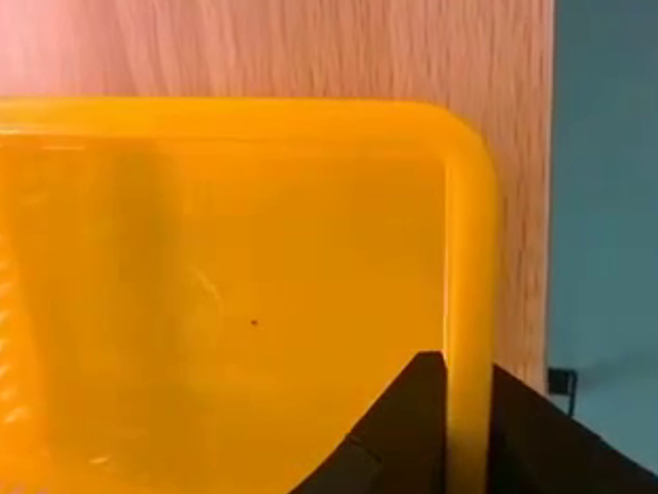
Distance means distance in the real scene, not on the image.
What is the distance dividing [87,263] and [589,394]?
216 mm

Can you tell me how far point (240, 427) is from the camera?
0.582ft

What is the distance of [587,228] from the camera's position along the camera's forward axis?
27.9cm

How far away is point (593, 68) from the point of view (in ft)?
0.876

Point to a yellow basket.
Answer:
(112,320)

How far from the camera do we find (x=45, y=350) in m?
0.195

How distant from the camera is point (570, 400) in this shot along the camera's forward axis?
0.959 feet

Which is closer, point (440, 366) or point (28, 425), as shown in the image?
point (440, 366)

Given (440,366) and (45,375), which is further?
(45,375)

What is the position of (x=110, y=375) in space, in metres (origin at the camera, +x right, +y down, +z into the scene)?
(-0.059, 0.035, 0.189)

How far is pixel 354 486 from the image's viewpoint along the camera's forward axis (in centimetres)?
6.3

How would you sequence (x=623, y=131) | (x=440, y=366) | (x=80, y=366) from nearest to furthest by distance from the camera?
(x=440, y=366) → (x=80, y=366) → (x=623, y=131)

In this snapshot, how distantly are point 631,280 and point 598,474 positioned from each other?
9.22 inches

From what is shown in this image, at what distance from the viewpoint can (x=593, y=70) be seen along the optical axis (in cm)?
26.7

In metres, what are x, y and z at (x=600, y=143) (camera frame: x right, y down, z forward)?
(0.111, -0.042, 0.271)

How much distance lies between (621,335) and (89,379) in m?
0.210

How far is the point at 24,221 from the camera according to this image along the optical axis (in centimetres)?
18.7
